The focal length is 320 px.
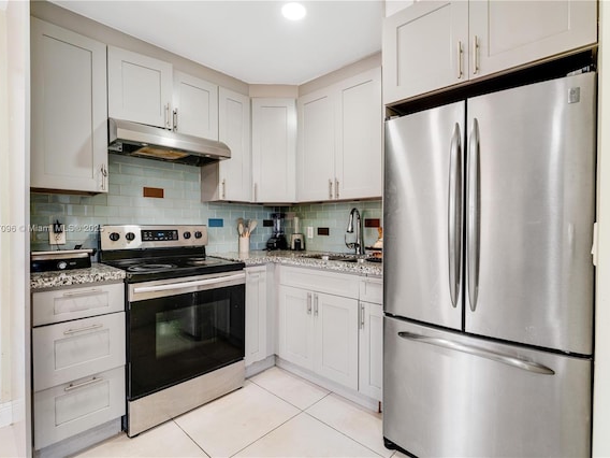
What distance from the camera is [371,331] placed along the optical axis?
6.49ft

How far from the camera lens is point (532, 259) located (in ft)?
4.02

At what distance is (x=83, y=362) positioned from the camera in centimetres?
167

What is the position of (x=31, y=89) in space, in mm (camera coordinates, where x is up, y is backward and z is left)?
(761, -1765, 1494)

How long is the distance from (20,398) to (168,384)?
670 mm

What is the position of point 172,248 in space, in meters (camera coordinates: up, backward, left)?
(-0.16, -2.52, 1.04)

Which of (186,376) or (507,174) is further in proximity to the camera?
(186,376)

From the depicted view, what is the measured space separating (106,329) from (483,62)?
230cm

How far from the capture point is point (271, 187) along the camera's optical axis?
2851mm

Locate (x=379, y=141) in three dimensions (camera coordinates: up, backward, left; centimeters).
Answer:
(63, -227, -54)

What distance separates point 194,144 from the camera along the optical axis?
2.21m

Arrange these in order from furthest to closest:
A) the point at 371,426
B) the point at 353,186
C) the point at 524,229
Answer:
the point at 353,186 → the point at 371,426 → the point at 524,229

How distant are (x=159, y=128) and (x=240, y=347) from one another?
65.6 inches

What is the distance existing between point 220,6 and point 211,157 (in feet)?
3.16

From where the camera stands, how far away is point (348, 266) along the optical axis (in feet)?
6.78

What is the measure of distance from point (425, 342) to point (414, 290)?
0.25 metres

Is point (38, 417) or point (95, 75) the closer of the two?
point (38, 417)

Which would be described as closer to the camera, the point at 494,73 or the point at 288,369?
the point at 494,73

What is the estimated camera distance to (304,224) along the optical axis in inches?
126

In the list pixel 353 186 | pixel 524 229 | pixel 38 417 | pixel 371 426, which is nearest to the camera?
pixel 524 229

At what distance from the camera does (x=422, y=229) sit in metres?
1.52

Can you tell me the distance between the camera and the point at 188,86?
2444mm

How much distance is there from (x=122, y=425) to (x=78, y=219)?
1.32m
